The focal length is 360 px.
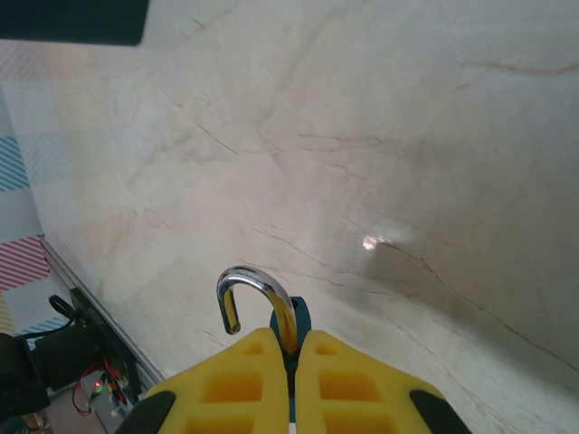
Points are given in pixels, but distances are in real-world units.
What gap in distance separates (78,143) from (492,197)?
32.6 centimetres

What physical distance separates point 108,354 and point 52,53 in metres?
0.312

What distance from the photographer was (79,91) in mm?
268

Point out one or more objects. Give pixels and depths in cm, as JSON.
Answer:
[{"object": "padlock", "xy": [246, 271], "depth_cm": 9.2}]

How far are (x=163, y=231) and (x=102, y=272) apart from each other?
18.8cm

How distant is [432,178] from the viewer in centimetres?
8.9

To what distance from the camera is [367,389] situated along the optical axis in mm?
69

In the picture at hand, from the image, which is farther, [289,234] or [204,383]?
[289,234]

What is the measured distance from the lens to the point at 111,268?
0.335m

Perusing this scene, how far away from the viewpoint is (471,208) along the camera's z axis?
0.277 ft

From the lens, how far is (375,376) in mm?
68

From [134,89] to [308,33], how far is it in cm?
13.2

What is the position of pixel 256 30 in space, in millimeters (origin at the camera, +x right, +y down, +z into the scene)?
(-10, -64, 119)

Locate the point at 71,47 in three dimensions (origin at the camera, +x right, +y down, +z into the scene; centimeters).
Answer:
(-15.5, -12.4, 25.5)

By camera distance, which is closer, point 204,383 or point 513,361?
point 204,383

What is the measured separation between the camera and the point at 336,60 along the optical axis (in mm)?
100

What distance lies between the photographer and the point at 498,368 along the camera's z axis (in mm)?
90

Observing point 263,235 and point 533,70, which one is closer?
point 533,70
